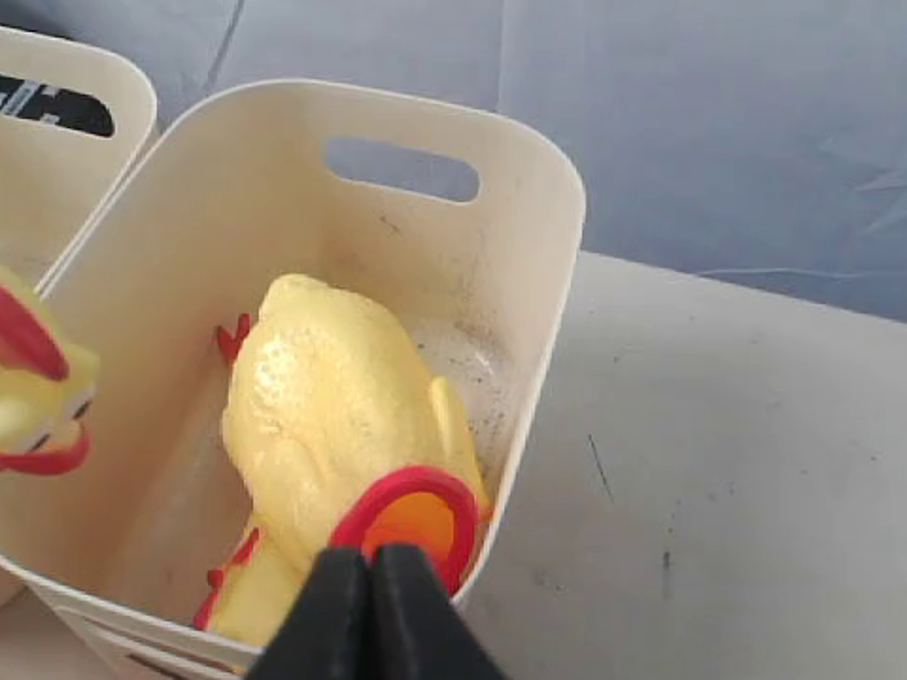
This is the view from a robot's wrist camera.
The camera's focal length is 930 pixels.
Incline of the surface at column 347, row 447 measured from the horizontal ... 35 deg
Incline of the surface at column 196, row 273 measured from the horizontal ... 87 deg
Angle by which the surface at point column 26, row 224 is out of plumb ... 14 deg
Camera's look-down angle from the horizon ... 51 deg
